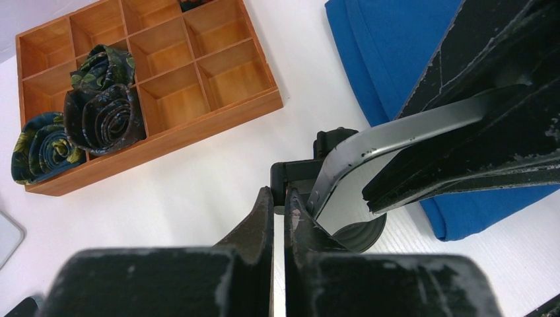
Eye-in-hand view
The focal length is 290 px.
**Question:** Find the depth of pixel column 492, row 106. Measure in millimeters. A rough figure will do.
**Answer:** 80 millimetres or so.

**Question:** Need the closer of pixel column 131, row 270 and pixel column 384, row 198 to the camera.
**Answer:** Pixel column 131, row 270, I think.

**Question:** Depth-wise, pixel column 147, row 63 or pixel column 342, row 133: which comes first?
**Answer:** Pixel column 342, row 133 is closest.

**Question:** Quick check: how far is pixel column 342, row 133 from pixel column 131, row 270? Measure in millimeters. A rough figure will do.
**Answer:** About 136 millimetres.

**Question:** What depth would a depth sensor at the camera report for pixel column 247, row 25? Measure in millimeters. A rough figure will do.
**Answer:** 381 millimetres from the camera.

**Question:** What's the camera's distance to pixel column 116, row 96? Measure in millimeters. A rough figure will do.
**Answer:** 373 millimetres from the camera.

